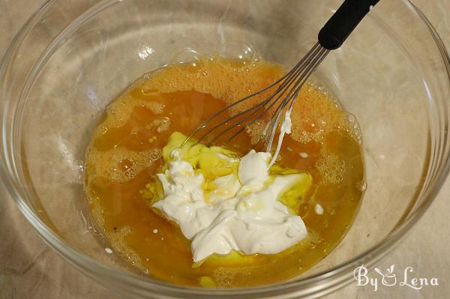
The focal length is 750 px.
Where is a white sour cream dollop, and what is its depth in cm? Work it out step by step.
Location: (232, 208)
Opposite edges: (155, 202), (304, 223)
Apparent size = sqrt((304 - 155)**2 + (223 - 202)**2) = 150 px
Real size ~ 7.9 cm
Distance = focal length * real size / apparent size = 750 * 7.9 / 150 = 39.5 cm
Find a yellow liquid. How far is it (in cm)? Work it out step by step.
Location: (184, 112)
Opposite edges: (87, 168), (361, 174)
Apparent size = sqrt((361 - 87)**2 + (174 - 168)**2) = 274 px
Real size ~ 16.1 cm
Distance = focal length * real size / apparent size = 750 * 16.1 / 274 = 44.1 cm
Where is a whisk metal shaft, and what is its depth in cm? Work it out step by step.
Location: (265, 106)
Opposite edges: (183, 145), (328, 50)
Apparent size = sqrt((328 - 183)**2 + (145 - 50)**2) = 173 px
Real size ~ 10.2 cm
Distance = focal length * real size / apparent size = 750 * 10.2 / 173 = 44.2 cm
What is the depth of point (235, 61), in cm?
47.4
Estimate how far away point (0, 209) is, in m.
0.43
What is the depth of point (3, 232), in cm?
42.1
